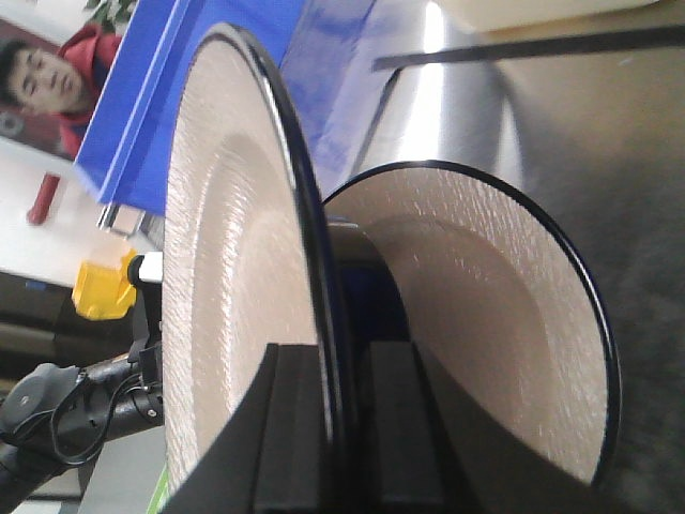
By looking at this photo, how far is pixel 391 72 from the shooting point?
53.0 centimetres

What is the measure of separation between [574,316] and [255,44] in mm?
179

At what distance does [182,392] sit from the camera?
241mm

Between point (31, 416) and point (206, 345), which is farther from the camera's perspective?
point (31, 416)

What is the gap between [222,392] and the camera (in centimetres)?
23.3

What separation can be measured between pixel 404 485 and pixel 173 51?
0.70m

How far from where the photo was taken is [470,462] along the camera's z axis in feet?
0.23

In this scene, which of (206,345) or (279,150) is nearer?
(279,150)

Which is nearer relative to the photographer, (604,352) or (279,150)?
(279,150)

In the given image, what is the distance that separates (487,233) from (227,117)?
14.2 centimetres

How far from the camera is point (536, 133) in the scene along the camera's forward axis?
1.220 ft

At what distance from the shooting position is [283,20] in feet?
2.48

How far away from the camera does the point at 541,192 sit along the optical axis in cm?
33.9

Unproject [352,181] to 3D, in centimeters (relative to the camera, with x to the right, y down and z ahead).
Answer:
(0.6, -3.4, 30.1)

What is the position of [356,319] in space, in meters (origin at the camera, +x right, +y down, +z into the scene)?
(0.003, 0.019, 0.125)

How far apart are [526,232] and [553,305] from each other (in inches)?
1.39

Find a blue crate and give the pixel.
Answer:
(244, 15)

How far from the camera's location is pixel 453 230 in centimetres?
28.0
